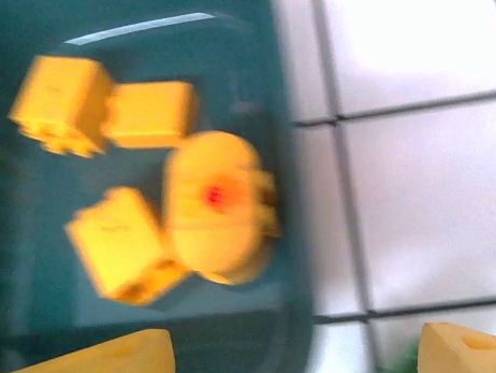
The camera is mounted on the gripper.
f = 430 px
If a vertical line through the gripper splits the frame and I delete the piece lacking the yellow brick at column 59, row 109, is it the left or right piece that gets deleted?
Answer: Right.
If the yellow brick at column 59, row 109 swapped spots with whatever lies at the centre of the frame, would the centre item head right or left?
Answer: Left.
